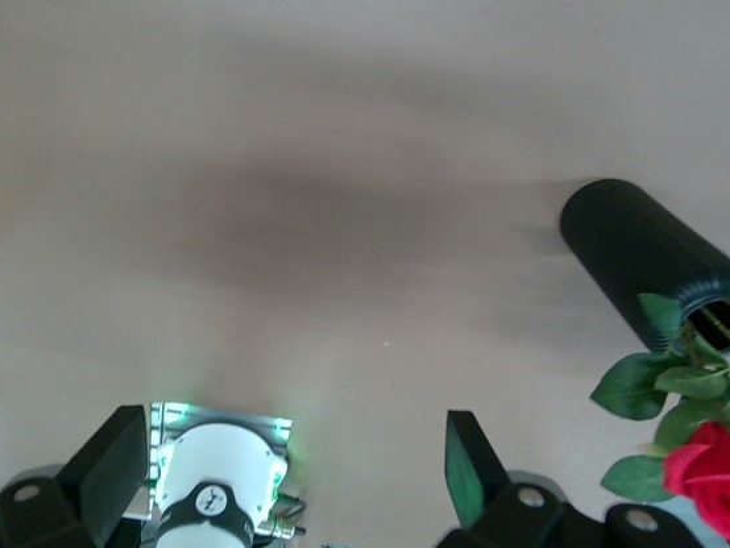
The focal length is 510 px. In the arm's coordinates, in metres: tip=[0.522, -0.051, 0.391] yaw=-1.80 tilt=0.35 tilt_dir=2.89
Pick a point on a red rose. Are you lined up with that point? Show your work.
Red rose: pixel (721, 468)
Going straight down, the gripper lands at: (322, 119)
Offset right in the picture ≈ 0.232 m
Offset up in the picture ≈ -0.123 m
Picture right, in the arm's axes = (cos(yaw), sin(yaw)) = (cos(-1.80), sin(-1.80)) = (-0.227, -0.974)
Picture up, in the arm's axes = (-sin(yaw), cos(yaw)) = (0.974, -0.227)
Move = offset right · picture right + offset up · picture up = 0.232 · (-0.227, -0.974) + (-0.123) · (0.974, -0.227) = (-0.172, -0.198) m
New position = tip + move = (0.522, -0.051) + (-0.172, -0.198) = (0.350, -0.249) m
Length of the move = √((-0.172)² + (-0.198)²) = 0.262 m
Lined up (within 0.02 m)? 0.262 ≥ 0.02, so no
